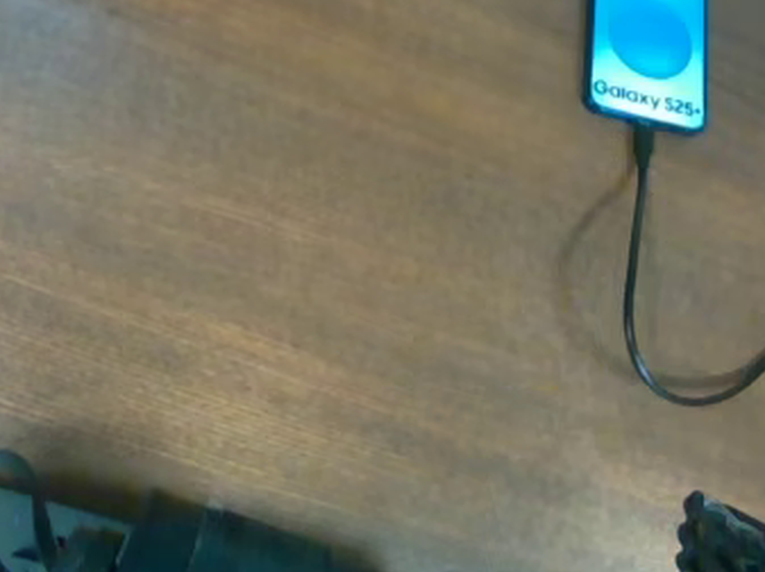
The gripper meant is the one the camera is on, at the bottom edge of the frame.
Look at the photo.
(1) Determine the axial distance between the fingertips and the phone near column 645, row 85.
Solution: About 36.0 cm.
(2) Left or right: where is the phone relative to the jaws?
Solution: Right, that's it.
